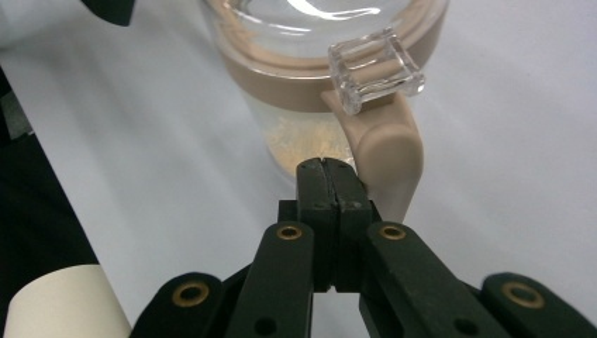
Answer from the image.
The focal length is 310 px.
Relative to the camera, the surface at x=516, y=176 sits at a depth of 152 millimetres.
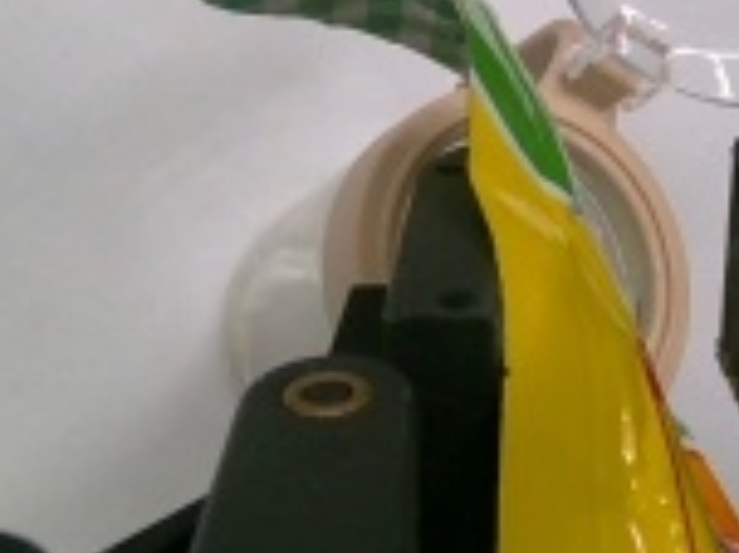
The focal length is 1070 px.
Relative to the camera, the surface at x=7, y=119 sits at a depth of 274 millimetres.
